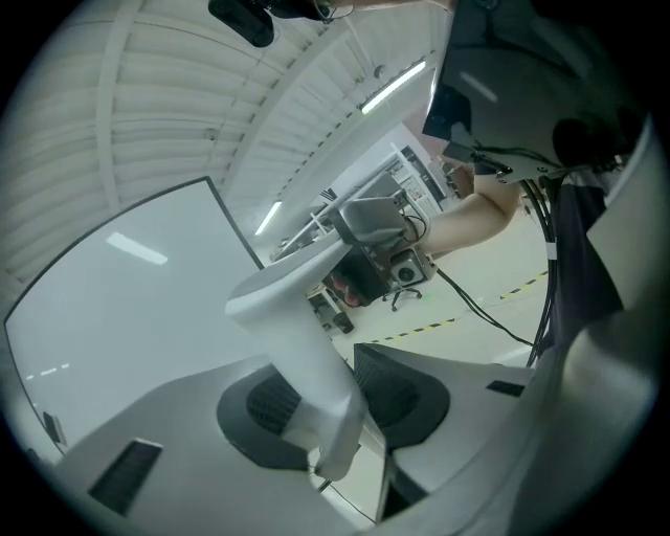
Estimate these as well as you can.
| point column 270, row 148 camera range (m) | 2.00 |
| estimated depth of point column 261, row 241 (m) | 4.34 |
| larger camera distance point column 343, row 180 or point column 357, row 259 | point column 343, row 180 |
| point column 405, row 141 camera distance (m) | 5.00 |
